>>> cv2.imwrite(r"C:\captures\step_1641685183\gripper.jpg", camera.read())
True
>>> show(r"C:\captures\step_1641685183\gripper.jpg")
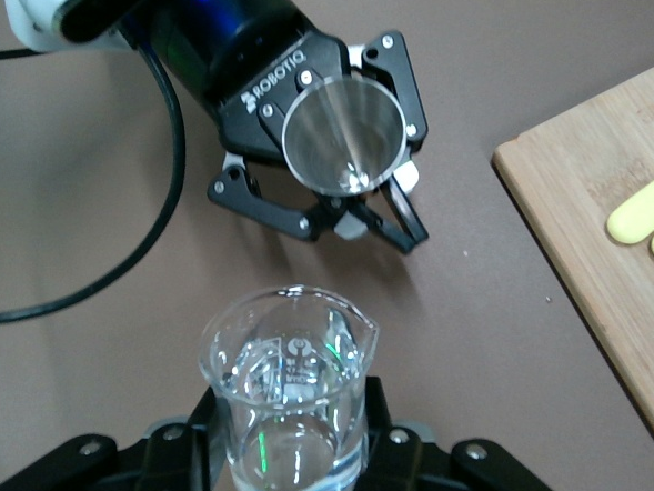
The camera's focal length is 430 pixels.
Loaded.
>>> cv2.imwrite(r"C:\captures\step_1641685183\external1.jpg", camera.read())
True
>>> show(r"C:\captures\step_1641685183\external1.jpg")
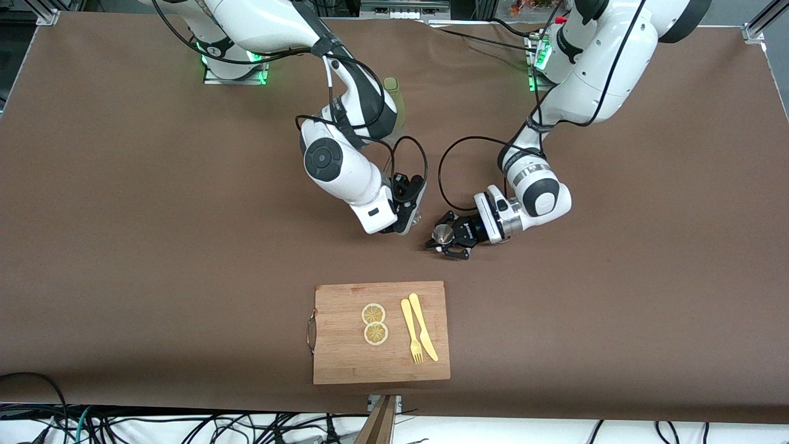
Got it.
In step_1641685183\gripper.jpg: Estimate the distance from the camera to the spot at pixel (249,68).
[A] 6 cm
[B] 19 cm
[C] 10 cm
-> [B] 19 cm
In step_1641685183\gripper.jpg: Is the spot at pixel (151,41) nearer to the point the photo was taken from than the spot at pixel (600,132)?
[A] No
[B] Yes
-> [B] Yes
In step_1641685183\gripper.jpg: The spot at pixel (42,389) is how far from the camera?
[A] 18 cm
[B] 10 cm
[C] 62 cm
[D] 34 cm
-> [D] 34 cm
